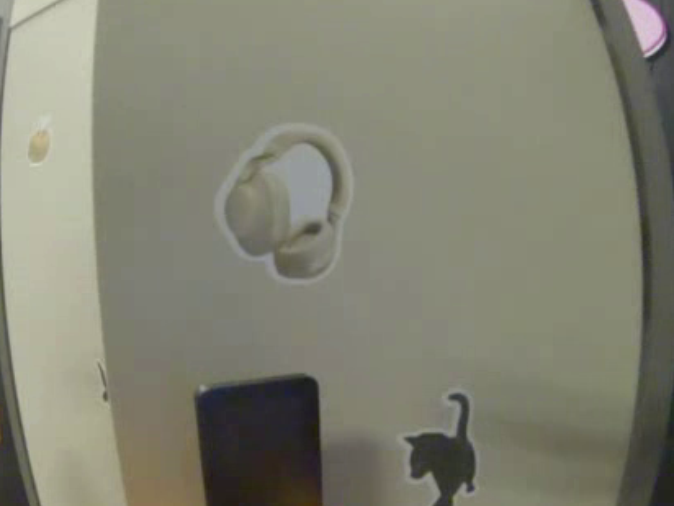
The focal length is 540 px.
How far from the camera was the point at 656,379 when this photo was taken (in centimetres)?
23.2

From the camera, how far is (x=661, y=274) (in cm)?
23.4

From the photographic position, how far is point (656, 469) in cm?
22.9

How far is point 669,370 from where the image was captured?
0.23m
